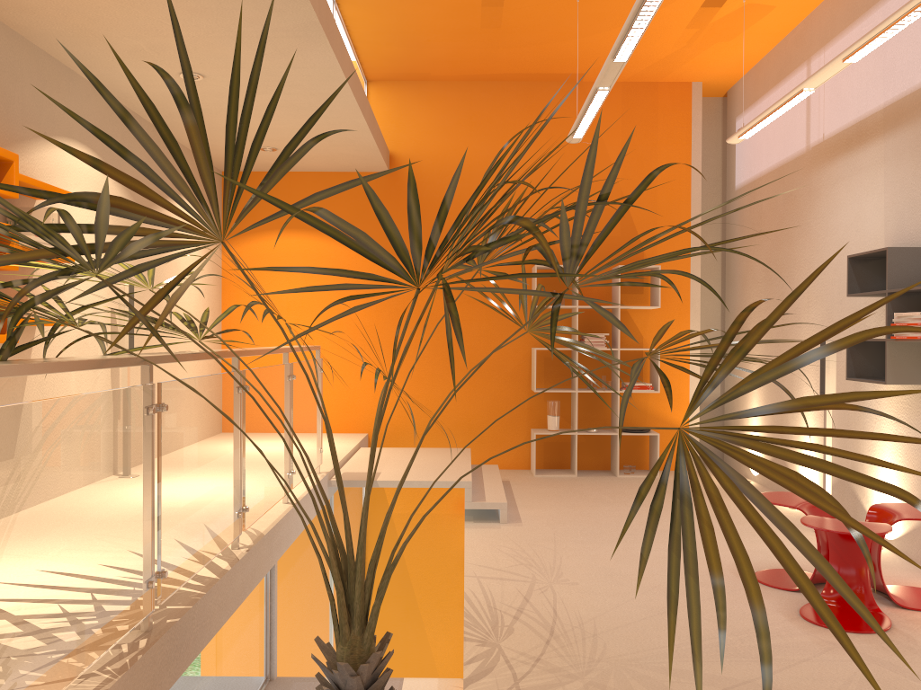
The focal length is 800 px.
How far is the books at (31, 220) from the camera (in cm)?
419.9
